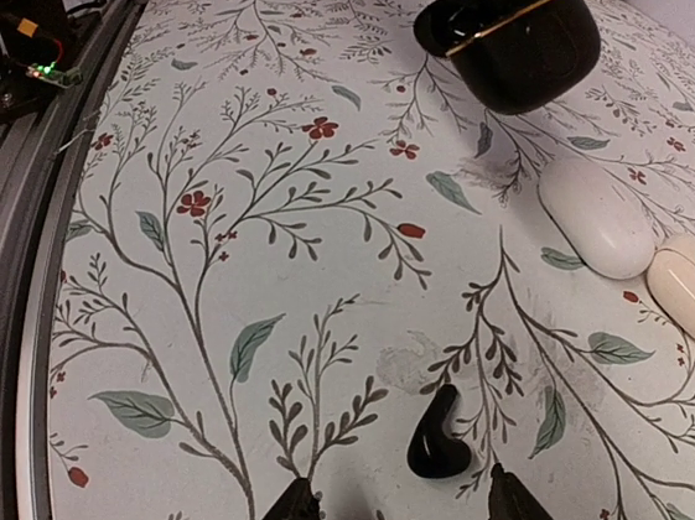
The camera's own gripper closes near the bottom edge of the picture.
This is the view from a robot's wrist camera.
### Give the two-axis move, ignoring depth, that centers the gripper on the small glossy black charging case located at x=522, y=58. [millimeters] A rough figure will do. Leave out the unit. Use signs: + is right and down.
36, -99

